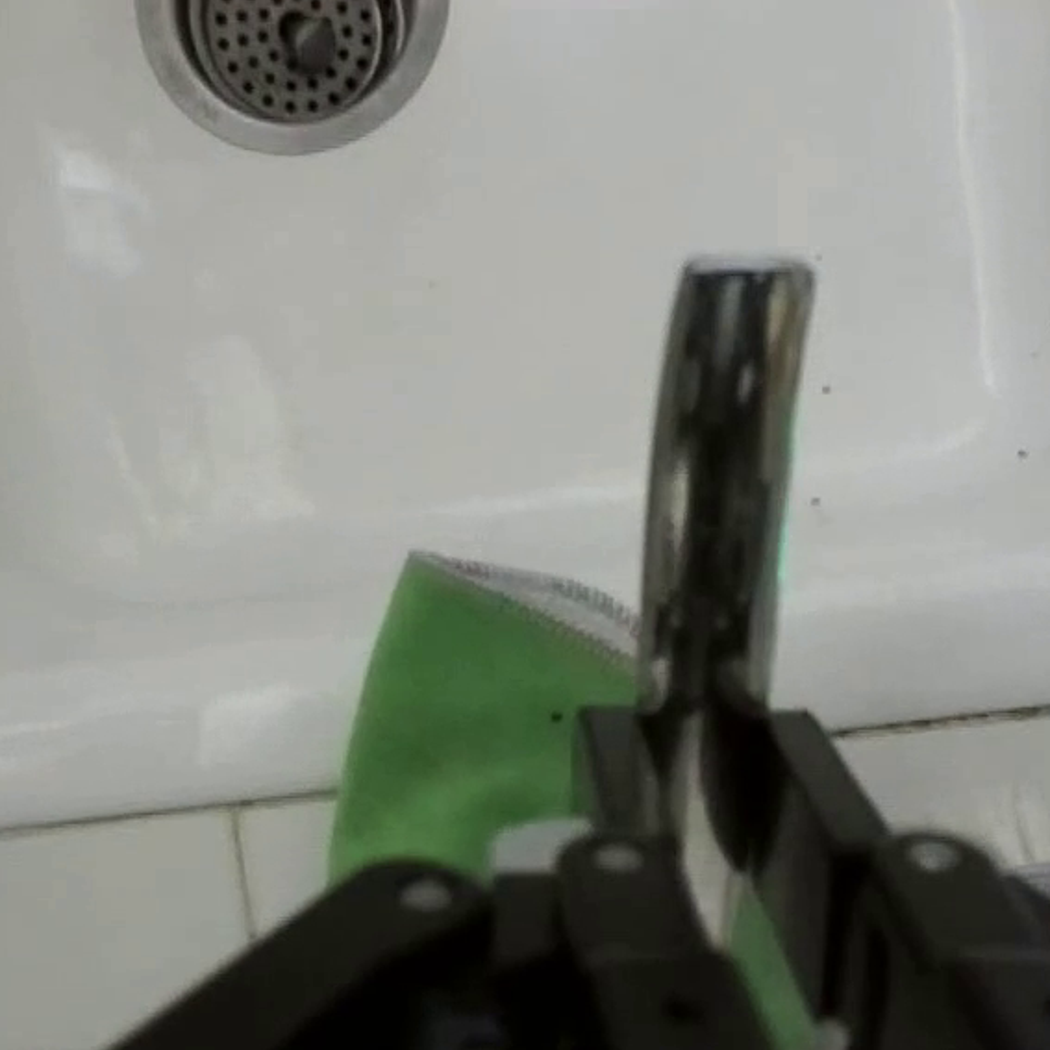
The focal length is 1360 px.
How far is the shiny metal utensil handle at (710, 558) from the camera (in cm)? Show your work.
Real size ~ 1.7 cm
Edges: (646, 551), (778, 566)
Apparent size = sqrt((778 - 646)**2 + (566 - 551)**2) = 133 px
Distance = focal length * real size / apparent size = 1360 * 1.7 / 133 = 17.4 cm
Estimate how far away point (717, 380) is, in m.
0.162
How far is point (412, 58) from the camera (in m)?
0.493
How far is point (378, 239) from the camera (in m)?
0.493
